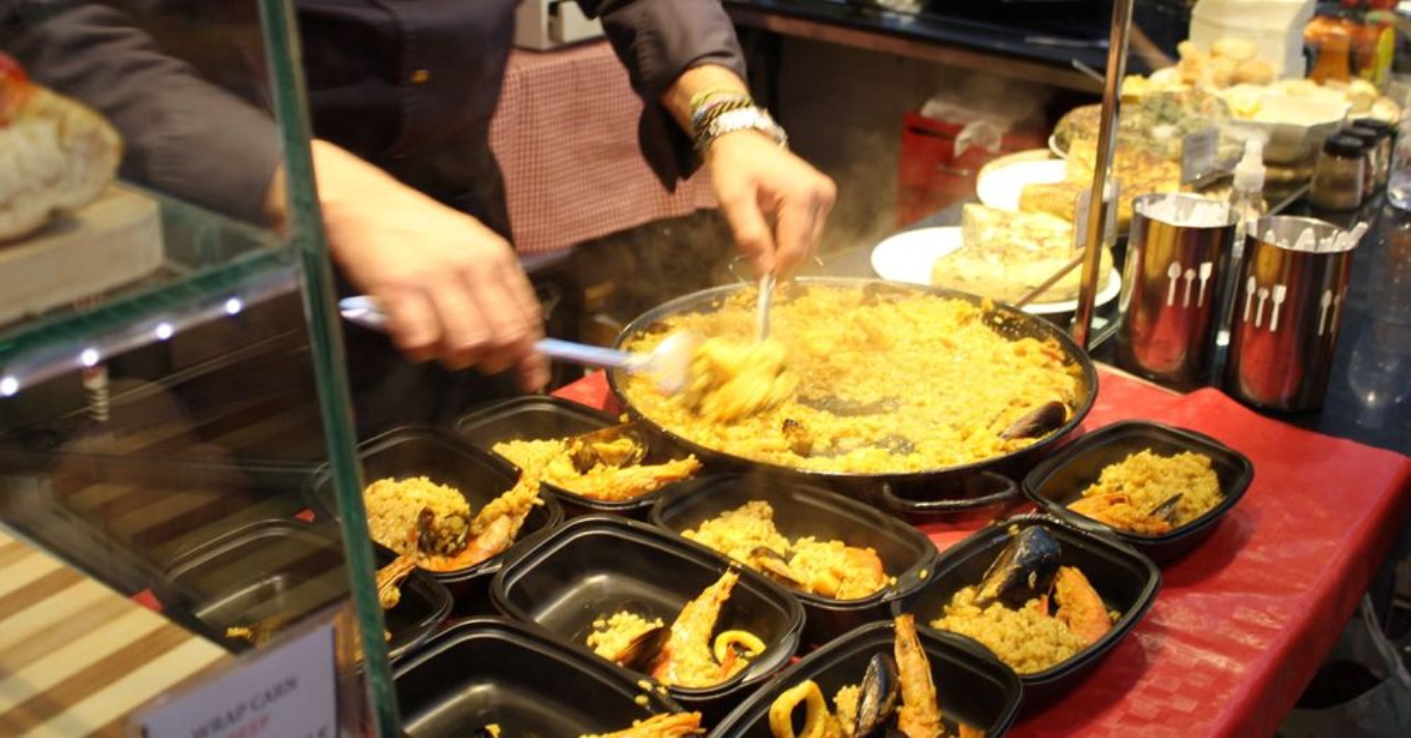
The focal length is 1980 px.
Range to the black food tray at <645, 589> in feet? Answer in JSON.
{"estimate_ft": 4.2}
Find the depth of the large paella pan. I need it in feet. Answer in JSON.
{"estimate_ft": 5.0}
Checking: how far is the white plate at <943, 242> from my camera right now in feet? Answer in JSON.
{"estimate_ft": 6.0}
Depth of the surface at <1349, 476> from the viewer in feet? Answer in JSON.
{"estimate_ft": 4.7}
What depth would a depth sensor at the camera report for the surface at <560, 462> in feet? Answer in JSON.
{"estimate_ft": 4.6}
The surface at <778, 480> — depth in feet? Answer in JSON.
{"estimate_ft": 4.4}
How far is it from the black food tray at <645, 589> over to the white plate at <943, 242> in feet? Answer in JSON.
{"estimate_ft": 2.2}
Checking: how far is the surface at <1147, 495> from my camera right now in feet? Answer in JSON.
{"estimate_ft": 4.5}
